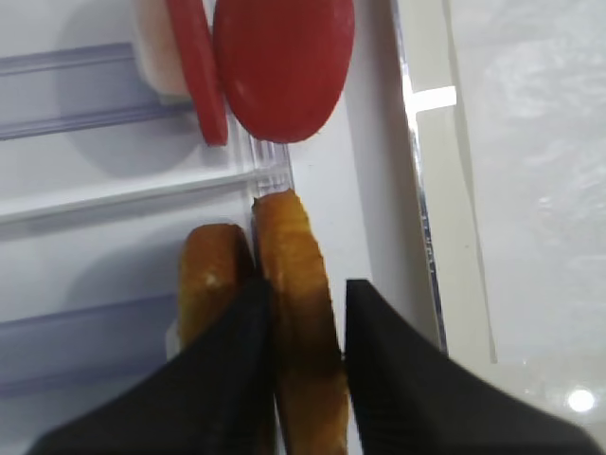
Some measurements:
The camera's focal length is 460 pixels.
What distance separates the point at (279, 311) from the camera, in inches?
4.6 inches
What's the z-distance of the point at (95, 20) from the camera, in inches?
8.4 inches
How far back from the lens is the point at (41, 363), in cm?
21.5 centimeters
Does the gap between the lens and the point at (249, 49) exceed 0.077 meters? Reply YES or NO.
YES
